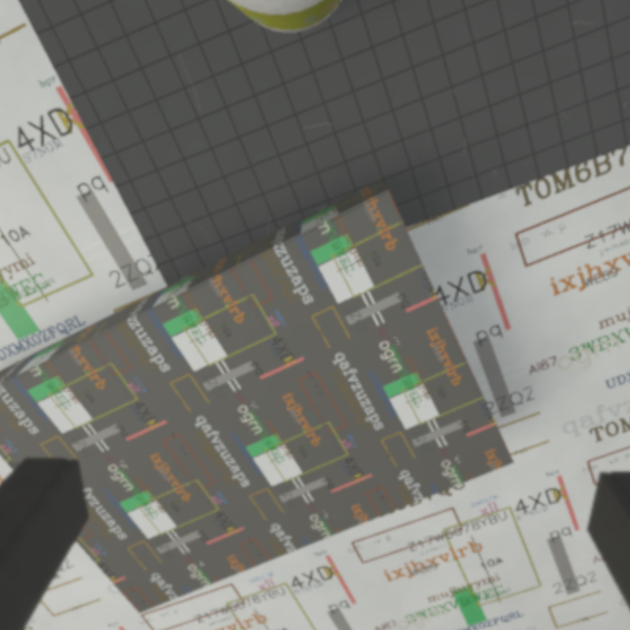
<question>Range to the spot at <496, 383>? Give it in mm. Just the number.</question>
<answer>323</answer>
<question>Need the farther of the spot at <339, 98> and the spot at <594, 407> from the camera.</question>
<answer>spot at <594, 407></answer>
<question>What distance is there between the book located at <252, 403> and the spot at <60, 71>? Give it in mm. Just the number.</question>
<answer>180</answer>
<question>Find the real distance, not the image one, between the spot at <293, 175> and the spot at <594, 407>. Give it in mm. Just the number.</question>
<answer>219</answer>
